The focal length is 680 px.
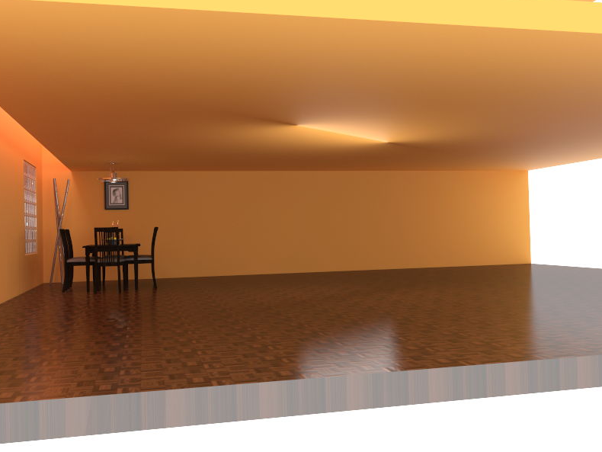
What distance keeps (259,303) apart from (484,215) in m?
6.78

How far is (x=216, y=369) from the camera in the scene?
346cm

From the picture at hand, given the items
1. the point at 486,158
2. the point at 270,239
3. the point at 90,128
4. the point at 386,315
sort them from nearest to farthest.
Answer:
the point at 386,315, the point at 90,128, the point at 486,158, the point at 270,239

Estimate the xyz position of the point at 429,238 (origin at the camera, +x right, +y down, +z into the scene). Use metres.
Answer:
(2.27, 0.22, 11.92)

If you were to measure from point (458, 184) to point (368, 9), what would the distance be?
9.14 meters

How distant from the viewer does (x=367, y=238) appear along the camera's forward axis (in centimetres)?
1166

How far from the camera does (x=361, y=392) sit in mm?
3239

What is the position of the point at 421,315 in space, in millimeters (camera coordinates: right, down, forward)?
(959, 712, 5385)

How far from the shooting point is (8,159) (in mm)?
7801

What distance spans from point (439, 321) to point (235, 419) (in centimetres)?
233

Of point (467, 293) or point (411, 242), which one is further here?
point (411, 242)

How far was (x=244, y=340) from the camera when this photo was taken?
172 inches

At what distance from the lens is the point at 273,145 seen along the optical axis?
8.02 m

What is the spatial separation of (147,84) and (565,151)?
663 cm

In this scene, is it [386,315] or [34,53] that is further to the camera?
[386,315]

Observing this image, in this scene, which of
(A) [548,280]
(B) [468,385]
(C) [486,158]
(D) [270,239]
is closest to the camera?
(B) [468,385]

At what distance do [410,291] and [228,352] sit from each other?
386 cm

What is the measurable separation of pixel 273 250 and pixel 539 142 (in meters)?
4.80

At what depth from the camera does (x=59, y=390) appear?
10.1 ft

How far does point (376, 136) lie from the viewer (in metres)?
7.35

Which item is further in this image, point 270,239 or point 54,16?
point 270,239

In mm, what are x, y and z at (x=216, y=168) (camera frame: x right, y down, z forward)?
(-1340, -903, 10699)

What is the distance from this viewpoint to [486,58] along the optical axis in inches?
160
